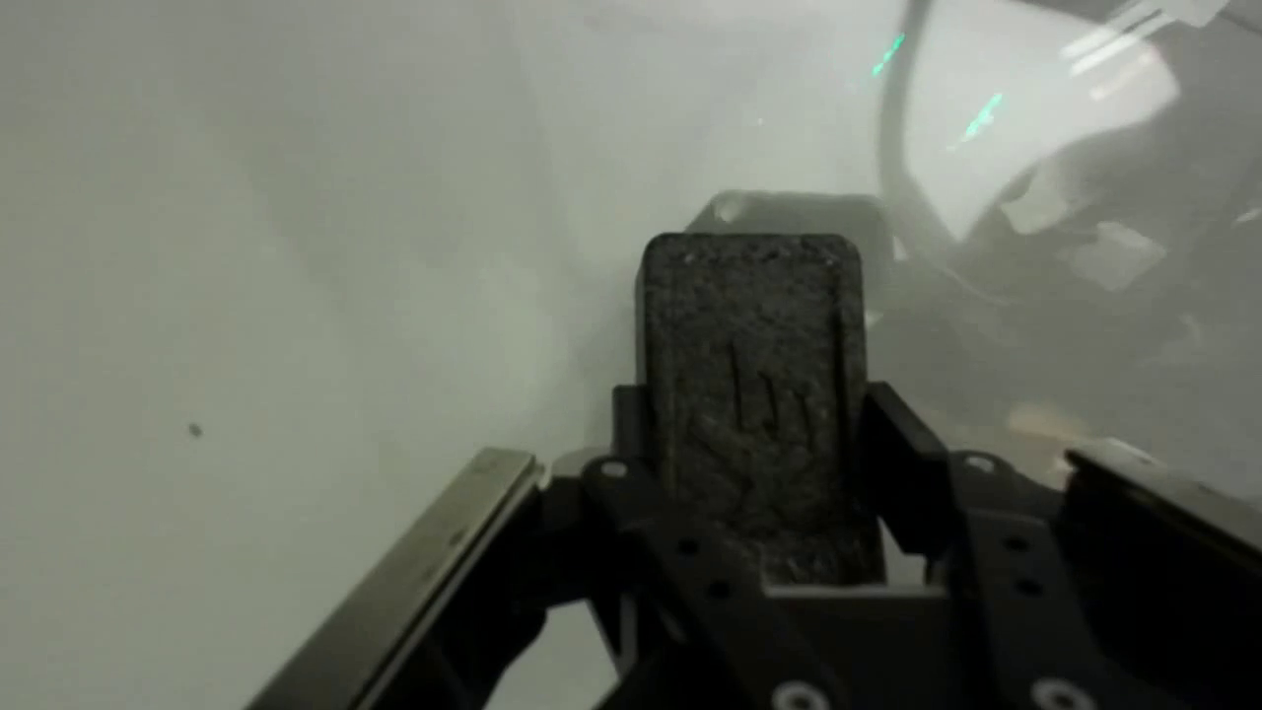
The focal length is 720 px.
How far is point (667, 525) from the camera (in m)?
0.10
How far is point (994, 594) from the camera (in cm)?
8.7
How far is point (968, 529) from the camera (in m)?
0.10
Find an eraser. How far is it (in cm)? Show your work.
Position in the image: (754, 317)
Edge pixels: (742, 233), (769, 575)
Size in the image = sqrt((769 - 742)^2 + (575 - 233)^2) = 343 px
Actual size ≈ 7.7 cm
Distance from the camera = focal length * actual size / size in the image = 720 * 7.7 / 343 = 16.2 cm
